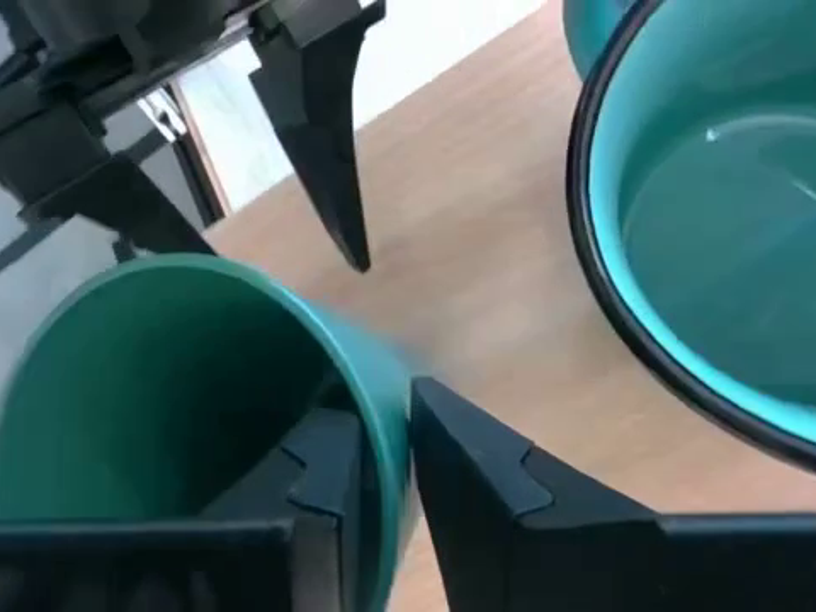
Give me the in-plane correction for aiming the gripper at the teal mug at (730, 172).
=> Right: 4.4 inches; up: 1.4 inches
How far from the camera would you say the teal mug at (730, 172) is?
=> 6.9 inches
